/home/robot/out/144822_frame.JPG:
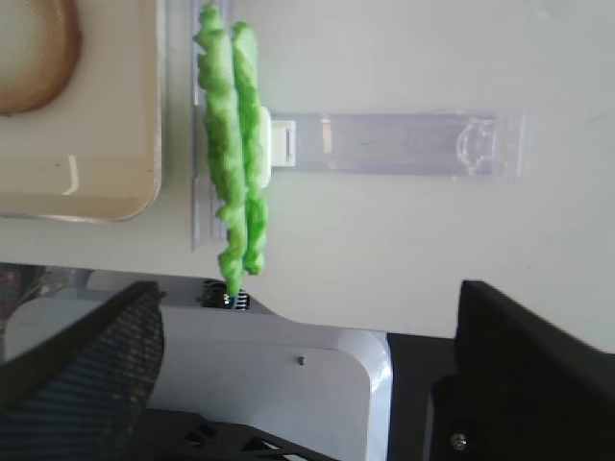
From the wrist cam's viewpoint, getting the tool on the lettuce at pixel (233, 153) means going up.
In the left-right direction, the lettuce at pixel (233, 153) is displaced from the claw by 1.0 inches to the left.
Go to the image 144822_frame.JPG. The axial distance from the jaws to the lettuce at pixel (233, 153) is 1.8 inches.
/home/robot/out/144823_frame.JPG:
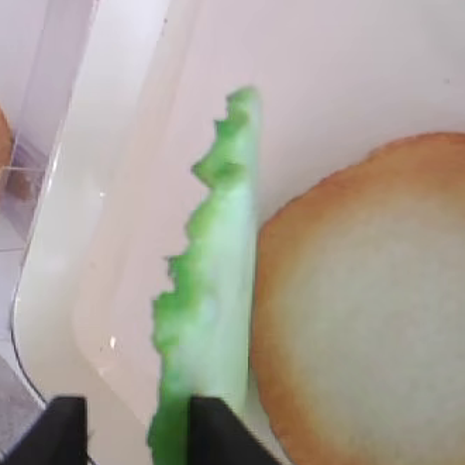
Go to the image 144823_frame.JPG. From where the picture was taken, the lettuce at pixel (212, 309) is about 4.9 inches away.
